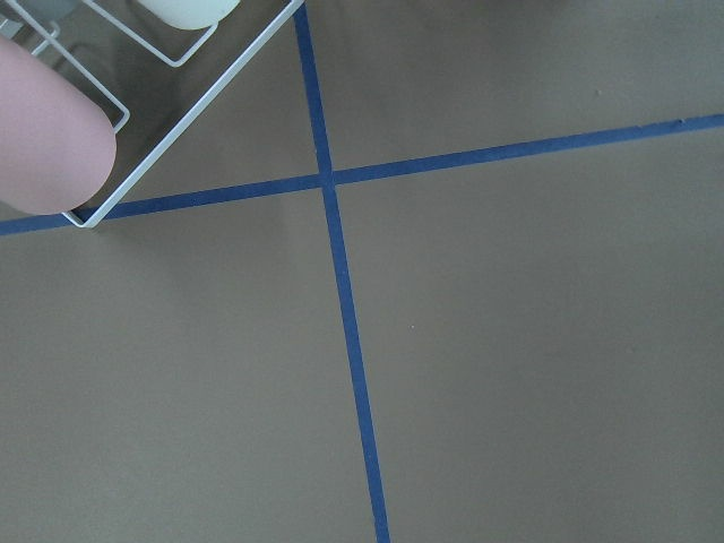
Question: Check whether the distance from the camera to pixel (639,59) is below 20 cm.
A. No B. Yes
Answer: A.

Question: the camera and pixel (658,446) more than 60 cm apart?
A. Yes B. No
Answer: B.

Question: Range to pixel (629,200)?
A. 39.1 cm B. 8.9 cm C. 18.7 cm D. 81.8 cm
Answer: A.

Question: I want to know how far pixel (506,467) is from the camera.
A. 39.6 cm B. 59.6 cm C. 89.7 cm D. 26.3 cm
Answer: A.

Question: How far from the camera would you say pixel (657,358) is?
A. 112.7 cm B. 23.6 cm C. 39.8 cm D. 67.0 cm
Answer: C.

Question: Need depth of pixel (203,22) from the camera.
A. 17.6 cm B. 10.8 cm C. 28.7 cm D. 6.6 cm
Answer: C.

